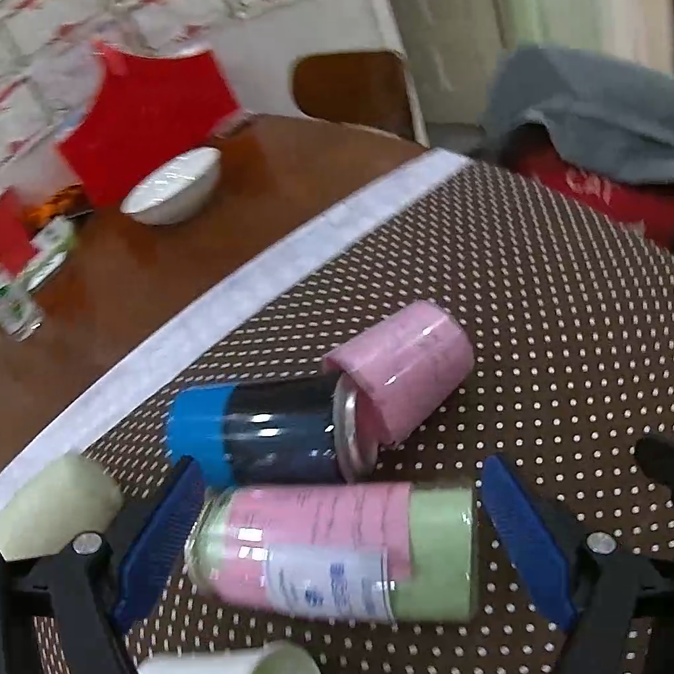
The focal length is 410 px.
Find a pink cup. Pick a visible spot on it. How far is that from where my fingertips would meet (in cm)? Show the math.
Where the fingertips would meet: at (339, 457), depth: about 13.1 cm
Pink cup: at (405, 364), depth: about 21.3 cm
Forward = object depth - fingertip depth = 21.3 - 13.1 = 8.2 cm
Right of the fingertips: about 3.5 cm
Down from the fingertips: about -2.8 cm
Total distance = sqrt(forward^2 + right^2 + down^2) = sqrt(8.2^2 + 3.5^2 + (-2.8)^2) = 9.3 cm
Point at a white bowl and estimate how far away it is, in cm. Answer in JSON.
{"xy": [164, 204], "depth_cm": 50.4}
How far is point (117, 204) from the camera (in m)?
0.769
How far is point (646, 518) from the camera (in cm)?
16.4
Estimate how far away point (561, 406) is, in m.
0.222
